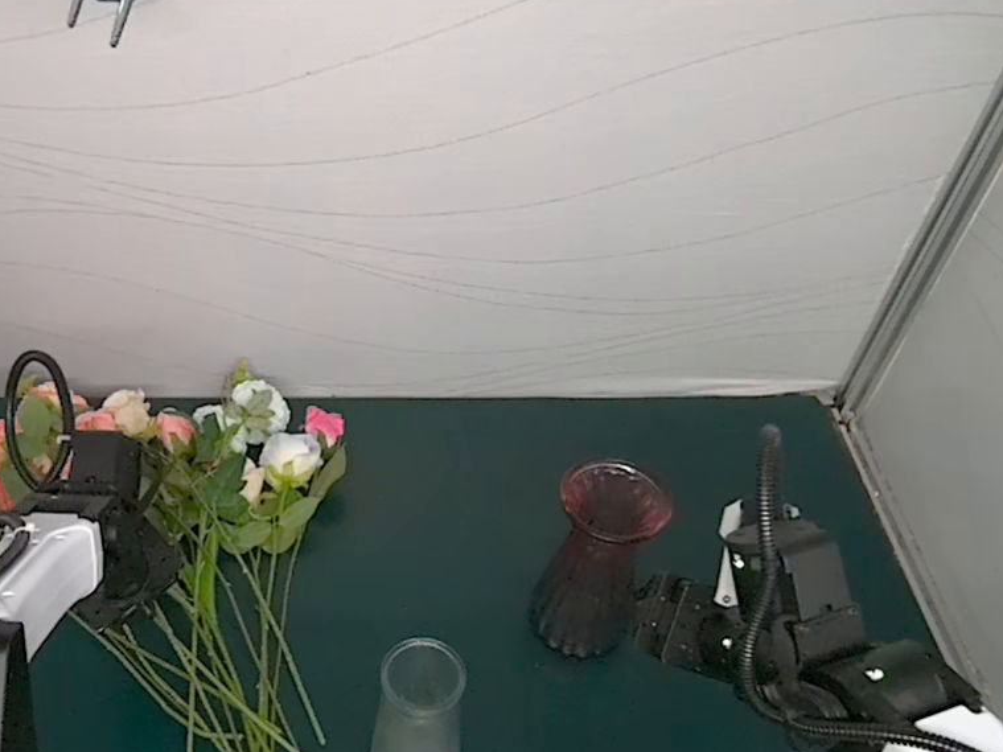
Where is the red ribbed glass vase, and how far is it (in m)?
(587, 615), 0.950 m
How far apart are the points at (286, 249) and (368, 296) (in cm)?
11.5
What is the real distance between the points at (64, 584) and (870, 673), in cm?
50.7
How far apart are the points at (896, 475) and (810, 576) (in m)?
0.736
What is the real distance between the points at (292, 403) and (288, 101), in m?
0.359
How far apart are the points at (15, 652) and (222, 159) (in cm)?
65.7
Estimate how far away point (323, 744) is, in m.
0.943
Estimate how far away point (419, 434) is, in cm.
119.0
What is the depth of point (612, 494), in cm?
90.7
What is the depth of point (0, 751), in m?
0.503
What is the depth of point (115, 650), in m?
1.005
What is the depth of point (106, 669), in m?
0.995
